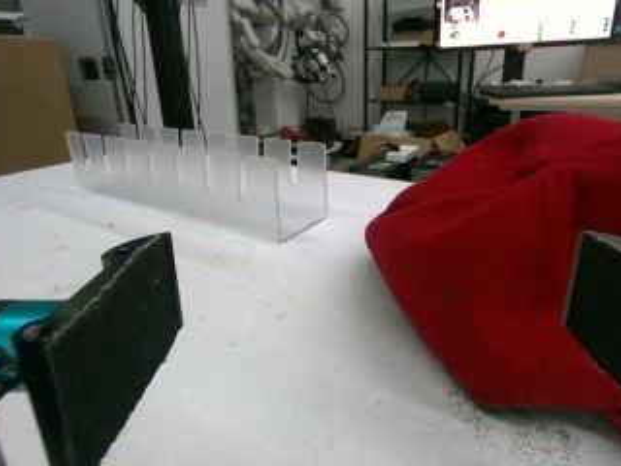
Input: At which pixel can you see the cap, and how far away, in millimetres?
Output: 534,261, 159 millimeters
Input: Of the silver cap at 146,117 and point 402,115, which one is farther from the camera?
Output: I can't spot any silver cap.
Input: How far away does point 398,150 sit from the point where this was shot? Measure in millimetres.
Output: 1815 millimeters.
